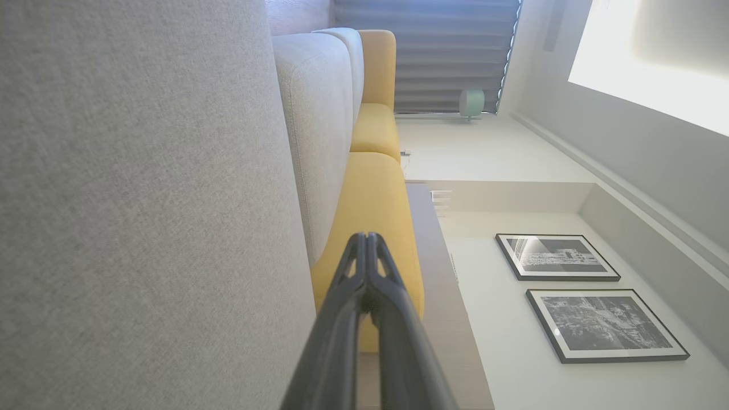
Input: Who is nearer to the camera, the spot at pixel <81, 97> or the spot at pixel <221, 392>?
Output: the spot at pixel <81, 97>
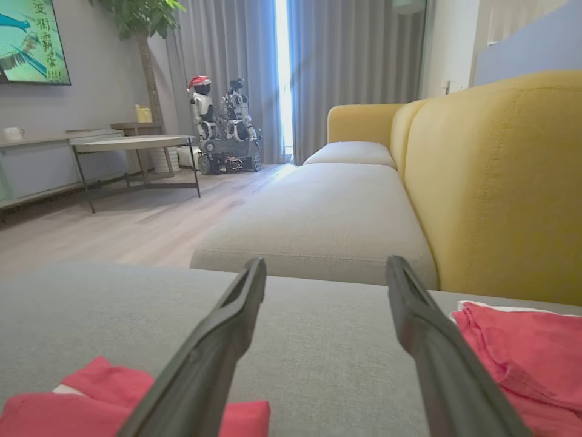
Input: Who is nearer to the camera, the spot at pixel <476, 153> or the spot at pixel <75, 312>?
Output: the spot at pixel <75, 312>
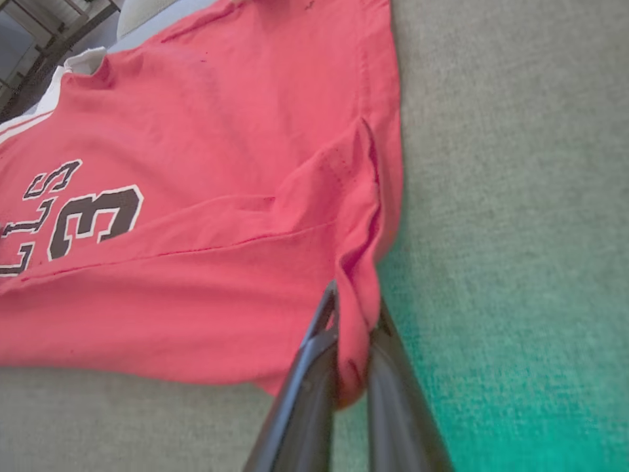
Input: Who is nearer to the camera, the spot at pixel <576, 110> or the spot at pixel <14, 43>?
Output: the spot at pixel <576, 110>
